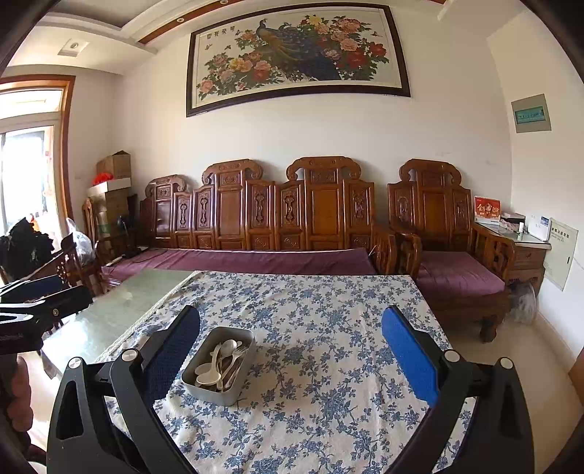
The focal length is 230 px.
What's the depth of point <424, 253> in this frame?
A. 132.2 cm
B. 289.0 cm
A
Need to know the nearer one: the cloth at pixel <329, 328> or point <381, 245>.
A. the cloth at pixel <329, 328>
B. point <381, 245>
A
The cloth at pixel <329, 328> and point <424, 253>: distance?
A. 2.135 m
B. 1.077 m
B
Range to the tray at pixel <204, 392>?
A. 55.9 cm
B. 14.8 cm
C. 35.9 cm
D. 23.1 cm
C
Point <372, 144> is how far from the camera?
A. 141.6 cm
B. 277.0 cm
A
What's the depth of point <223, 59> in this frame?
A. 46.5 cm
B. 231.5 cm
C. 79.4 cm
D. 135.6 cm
D
